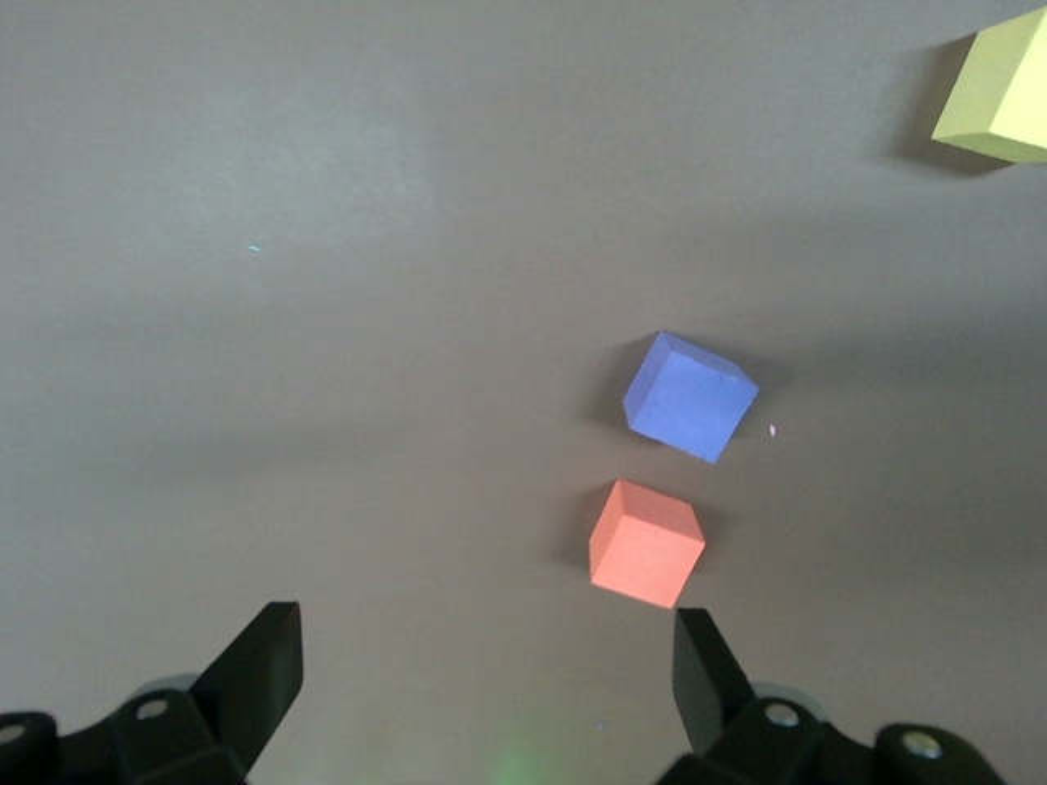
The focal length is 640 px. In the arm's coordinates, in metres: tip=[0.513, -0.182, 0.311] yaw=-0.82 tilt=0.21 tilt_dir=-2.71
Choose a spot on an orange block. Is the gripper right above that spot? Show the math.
Orange block: pixel (648, 540)
Spot straight below the gripper: (542, 362)
Error right in the picture: about 0.075 m
Error up in the picture: about -0.116 m
Picture right, in the arm's axes = (cos(yaw), sin(yaw)) = (cos(-0.82), sin(-0.82)) = (0.682, -0.731)
Picture up, in the arm's axes = (-sin(yaw), cos(yaw)) = (0.731, 0.682)
Move = error right * picture right + error up * picture up = 0.075 * (0.682, -0.731) + (-0.116) * (0.731, 0.682) = (-0.034, -0.134) m
Goal = tip + move = (0.513, -0.182) + (-0.034, -0.134) = (0.479, -0.316) m
Length of the move = sqrt((-0.034)^2 + (-0.134)^2) = 0.138 m
Lined up (within 0.02 m)? 0.138 >= 0.02, so no
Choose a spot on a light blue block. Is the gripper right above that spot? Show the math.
Light blue block: pixel (689, 396)
Spot straight below the gripper: (542, 362)
Error right in the picture: about 0.097 m
Error up in the picture: about -0.009 m
Picture right, in the arm's axes = (cos(yaw), sin(yaw)) = (cos(-0.82), sin(-0.82)) = (0.682, -0.731)
Picture up, in the arm's axes = (-sin(yaw), cos(yaw)) = (0.731, 0.682)
Move = error right * picture right + error up * picture up = 0.097 * (0.682, -0.731) + (-0.009) * (0.731, 0.682) = (0.060, -0.077) m
Goal = tip + move = (0.513, -0.182) + (0.060, -0.077) = (0.573, -0.259) m
Length of the move = sqrt(0.060^2 + (-0.077)^2) = 0.098 m
Lined up (within 0.02 m)? 0.098 >= 0.02, so no
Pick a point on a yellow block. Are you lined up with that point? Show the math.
Yellow block: pixel (993, 115)
Spot straight below the gripper: (542, 362)
Error right in the picture: about 0.254 m
Error up in the picture: about 0.154 m
Picture right, in the arm's axes = (cos(yaw), sin(yaw)) = (cos(-0.82), sin(-0.82)) = (0.682, -0.731)
Picture up, in the arm's axes = (-sin(yaw), cos(yaw)) = (0.731, 0.682)
Move = error right * picture right + error up * picture up = 0.254 * (0.682, -0.731) + 0.154 * (0.731, 0.682) = (0.286, -0.081) m
Goal = tip + move = (0.513, -0.182) + (0.286, -0.081) = (0.799, -0.263) m
Length of the move = sqrt(0.286^2 + (-0.081)^2) = 0.297 m
Lined up (within 0.02 m)? 0.297 >= 0.02, so no
